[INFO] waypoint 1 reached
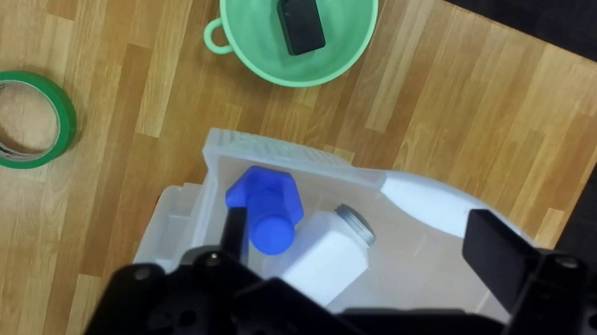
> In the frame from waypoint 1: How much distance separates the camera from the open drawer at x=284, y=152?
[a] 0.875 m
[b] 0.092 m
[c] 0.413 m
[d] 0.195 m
[d]
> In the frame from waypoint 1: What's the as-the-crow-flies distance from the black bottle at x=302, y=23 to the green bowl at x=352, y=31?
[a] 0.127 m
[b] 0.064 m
[b]
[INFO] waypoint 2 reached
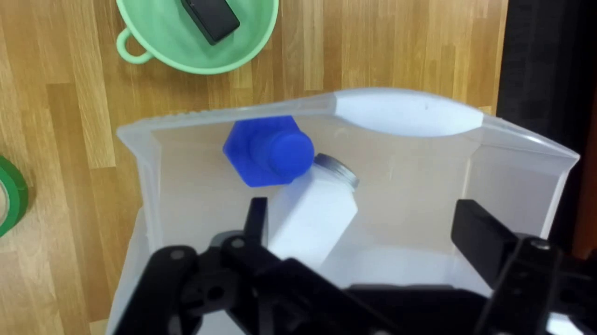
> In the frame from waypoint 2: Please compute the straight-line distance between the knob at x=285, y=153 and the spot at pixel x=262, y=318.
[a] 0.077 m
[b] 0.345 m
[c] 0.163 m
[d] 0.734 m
[a]
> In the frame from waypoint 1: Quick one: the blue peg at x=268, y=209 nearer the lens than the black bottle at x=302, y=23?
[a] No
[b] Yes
[b]
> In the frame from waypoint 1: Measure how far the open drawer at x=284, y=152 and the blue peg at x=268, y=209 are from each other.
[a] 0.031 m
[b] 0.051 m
[a]
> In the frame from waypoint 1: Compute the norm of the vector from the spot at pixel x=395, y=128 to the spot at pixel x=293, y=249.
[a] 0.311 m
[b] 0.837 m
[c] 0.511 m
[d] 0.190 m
[a]
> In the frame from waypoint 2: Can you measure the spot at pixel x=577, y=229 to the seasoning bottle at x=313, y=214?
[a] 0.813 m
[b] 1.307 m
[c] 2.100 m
[c]
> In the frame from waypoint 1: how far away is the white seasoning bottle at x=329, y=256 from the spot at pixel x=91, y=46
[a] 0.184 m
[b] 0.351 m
[b]
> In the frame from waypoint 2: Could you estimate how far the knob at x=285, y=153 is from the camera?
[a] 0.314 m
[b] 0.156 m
[b]
